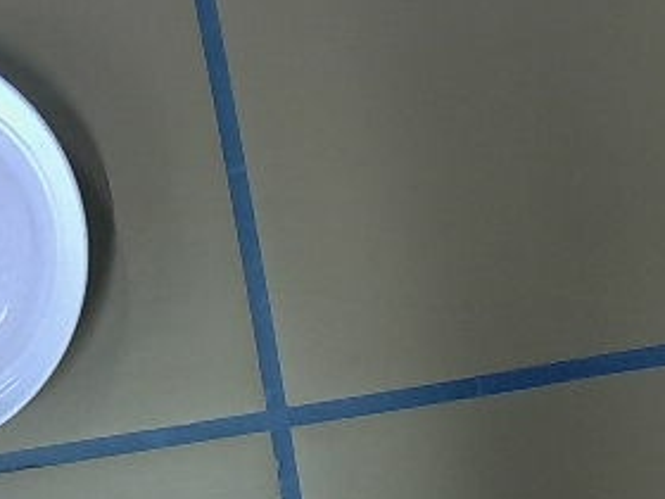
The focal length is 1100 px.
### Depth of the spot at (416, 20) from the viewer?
52.7 centimeters

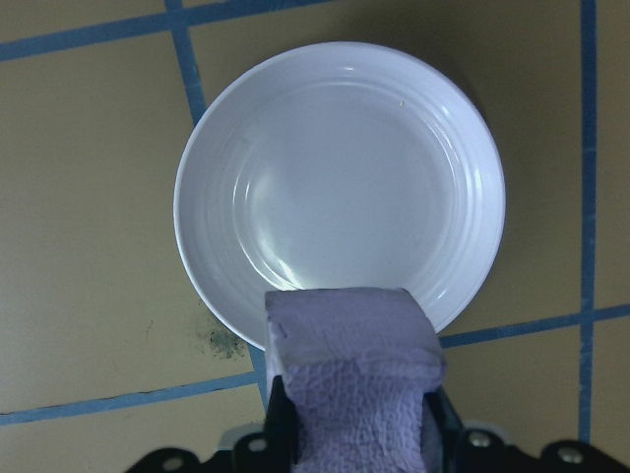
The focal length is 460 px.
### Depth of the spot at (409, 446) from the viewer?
14.0 centimeters

